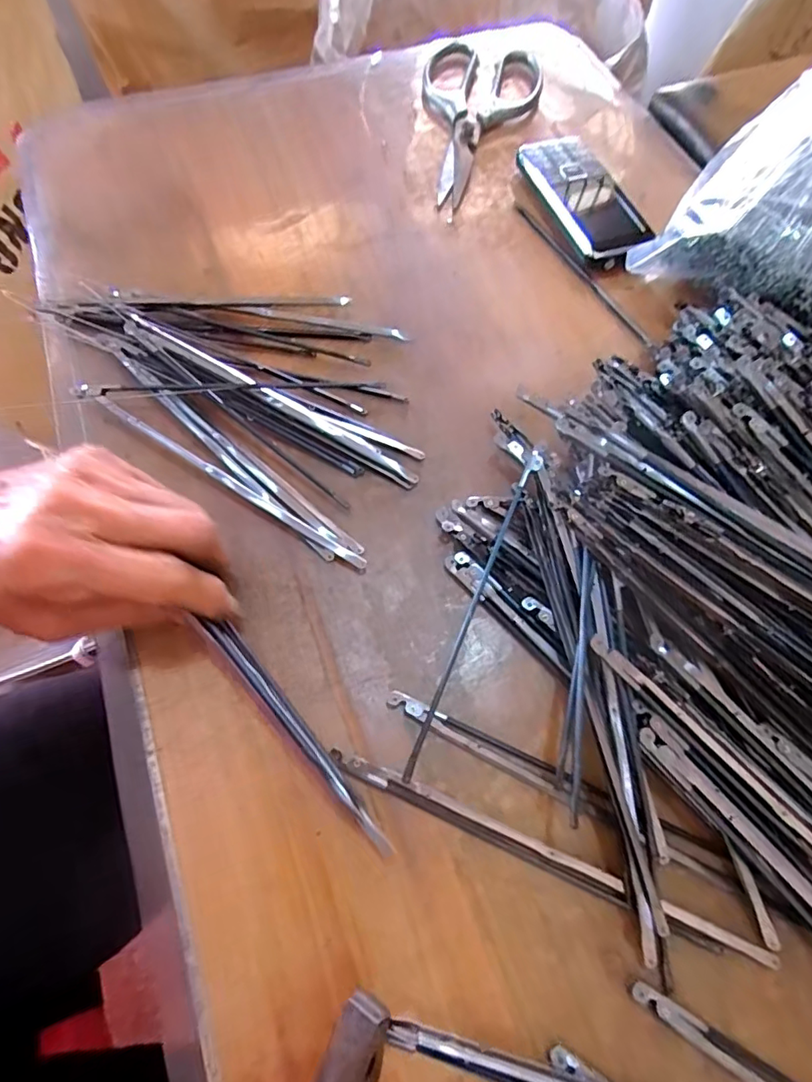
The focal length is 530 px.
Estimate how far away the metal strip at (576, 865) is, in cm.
21.8
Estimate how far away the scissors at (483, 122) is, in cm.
41.7
